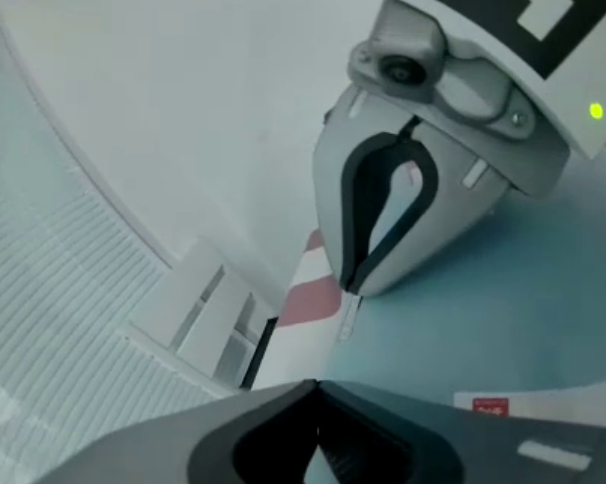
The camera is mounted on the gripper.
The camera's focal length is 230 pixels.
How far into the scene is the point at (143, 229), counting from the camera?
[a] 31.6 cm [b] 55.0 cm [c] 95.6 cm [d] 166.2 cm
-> b
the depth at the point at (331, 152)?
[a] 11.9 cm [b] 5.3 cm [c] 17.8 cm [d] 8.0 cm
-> a
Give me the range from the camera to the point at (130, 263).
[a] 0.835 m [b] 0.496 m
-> b
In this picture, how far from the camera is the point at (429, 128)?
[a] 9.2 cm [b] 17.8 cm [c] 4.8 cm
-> a
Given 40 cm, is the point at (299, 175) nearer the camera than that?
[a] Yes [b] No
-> b
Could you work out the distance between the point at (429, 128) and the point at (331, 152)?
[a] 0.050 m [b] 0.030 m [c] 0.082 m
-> a
